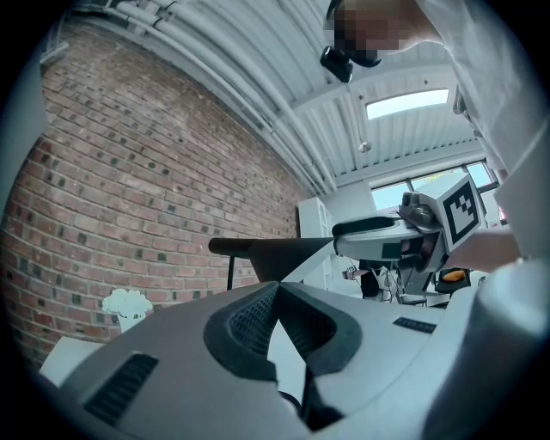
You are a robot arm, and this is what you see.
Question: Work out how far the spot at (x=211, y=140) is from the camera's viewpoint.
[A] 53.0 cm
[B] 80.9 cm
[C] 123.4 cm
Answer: [B] 80.9 cm

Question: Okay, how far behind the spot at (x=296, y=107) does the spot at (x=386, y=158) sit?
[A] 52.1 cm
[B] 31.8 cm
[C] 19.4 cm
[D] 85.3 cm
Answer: [D] 85.3 cm

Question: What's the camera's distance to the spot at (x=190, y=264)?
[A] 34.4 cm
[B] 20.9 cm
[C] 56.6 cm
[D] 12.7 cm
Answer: [C] 56.6 cm

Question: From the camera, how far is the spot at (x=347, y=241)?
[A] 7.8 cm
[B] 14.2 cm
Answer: [B] 14.2 cm

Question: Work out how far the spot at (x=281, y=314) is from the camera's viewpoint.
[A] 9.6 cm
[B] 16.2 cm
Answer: [A] 9.6 cm

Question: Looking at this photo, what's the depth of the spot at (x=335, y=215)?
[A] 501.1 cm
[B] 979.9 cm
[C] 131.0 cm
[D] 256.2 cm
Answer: [D] 256.2 cm

